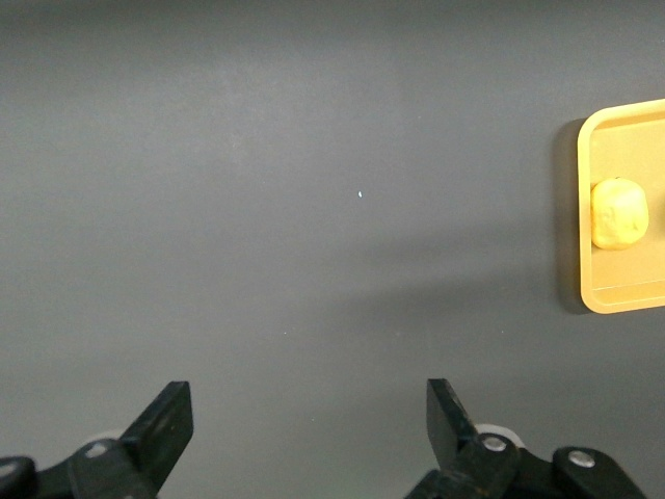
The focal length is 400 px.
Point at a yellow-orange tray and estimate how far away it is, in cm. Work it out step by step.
Position in the image: (621, 139)
Opposite edges: (621, 106), (621, 311)
Size in the image = 311 − 106 = 205 px
True size ≈ 26.2 cm
Distance = focal length × true size ÷ size in the image = 400 × 26.2 ÷ 205 = 51.1 cm
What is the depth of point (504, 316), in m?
0.566
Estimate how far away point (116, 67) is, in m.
0.498
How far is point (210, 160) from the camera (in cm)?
52.2
